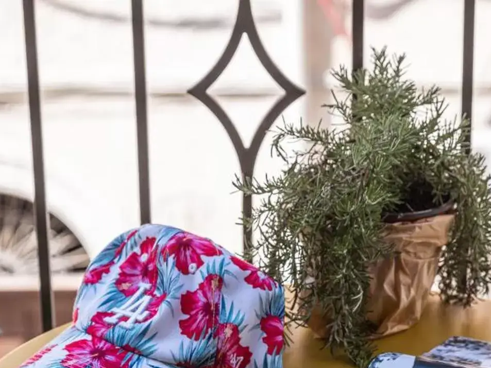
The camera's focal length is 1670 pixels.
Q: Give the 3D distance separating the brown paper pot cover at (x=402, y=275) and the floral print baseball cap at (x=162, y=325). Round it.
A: 0.2 m
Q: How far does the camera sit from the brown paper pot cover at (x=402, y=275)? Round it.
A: 1.5 m
